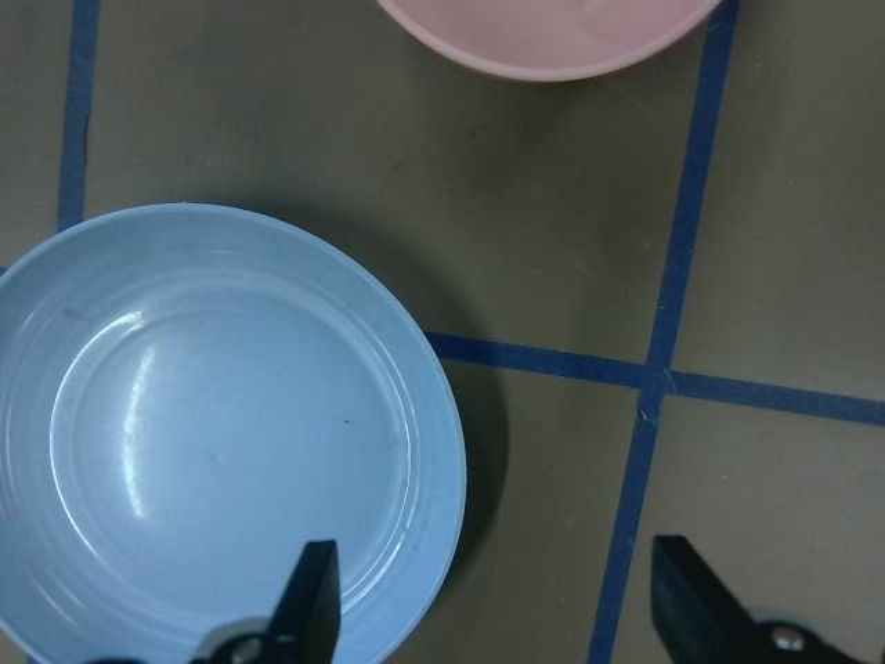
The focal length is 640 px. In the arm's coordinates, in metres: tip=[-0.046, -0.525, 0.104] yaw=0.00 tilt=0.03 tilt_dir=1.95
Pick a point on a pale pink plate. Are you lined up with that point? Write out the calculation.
Pale pink plate: at (523, 40)
Where the gripper would land: (478, 458)
Offset right in the picture ≈ 0.018 m
Offset up in the picture ≈ 0.155 m
Picture right, in the arm's axes = (cos(yaw), sin(yaw)) = (cos(0.00), sin(0.00)) = (1.000, 0.000)
Picture up, in the arm's axes = (-sin(yaw), cos(yaw)) = (0.000, 1.000)
Move = offset right · picture right + offset up · picture up = 0.018 · (1.000, 0.000) + 0.155 · (0.000, 1.000) = (0.018, 0.155) m
Target = tip + move = (-0.046, -0.525) + (0.018, 0.155) = (-0.028, -0.370) m
Length of the move = √(0.018² + 0.155²) = 0.156 m
Lined up (within 0.02 m)? 0.156 ≥ 0.02, so no
